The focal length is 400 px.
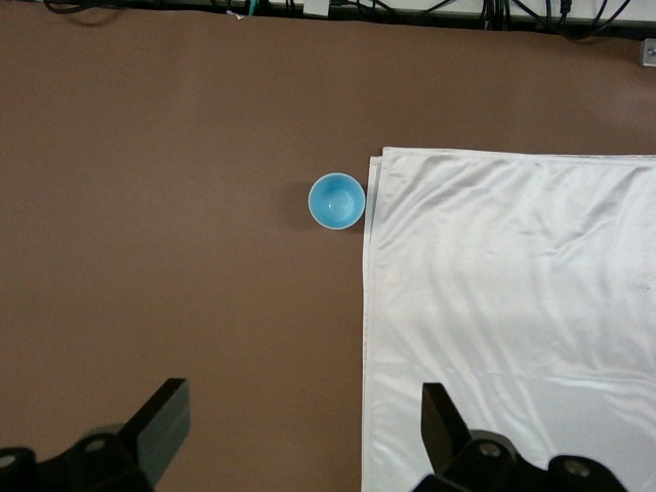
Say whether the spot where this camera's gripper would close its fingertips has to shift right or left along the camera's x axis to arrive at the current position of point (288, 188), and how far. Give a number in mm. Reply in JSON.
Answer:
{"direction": "left", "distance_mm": 56}

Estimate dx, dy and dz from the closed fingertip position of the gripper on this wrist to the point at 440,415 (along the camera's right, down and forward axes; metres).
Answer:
(0.045, -0.010, -0.040)

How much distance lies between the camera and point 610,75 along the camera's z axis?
0.60 meters

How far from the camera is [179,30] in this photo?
24.22 inches

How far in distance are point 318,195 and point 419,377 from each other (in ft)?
1.07

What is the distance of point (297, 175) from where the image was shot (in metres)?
0.62

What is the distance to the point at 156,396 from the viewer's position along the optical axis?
0.437 ft

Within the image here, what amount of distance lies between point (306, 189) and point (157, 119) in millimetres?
260

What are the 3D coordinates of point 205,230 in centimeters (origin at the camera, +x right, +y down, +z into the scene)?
(-19.8, -3.2, 62.4)

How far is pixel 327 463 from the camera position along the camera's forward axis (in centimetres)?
63.4

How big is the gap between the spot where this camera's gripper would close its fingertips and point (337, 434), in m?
0.52

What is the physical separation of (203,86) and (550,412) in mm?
749

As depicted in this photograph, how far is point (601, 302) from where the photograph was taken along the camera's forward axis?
613 mm

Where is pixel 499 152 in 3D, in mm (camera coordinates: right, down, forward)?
(259, -151, 609)

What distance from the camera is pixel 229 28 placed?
61.4 centimetres

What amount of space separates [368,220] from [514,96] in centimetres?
29.4

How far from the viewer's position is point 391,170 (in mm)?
611

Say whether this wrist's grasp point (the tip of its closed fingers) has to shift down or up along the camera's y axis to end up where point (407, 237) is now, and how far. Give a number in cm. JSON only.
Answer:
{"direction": "up", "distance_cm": 8.3}

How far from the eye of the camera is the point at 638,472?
0.62 metres

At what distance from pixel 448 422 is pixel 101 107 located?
697 millimetres

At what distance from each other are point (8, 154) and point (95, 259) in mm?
216

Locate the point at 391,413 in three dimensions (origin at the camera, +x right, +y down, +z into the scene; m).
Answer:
(0.095, 0.258, 0.627)
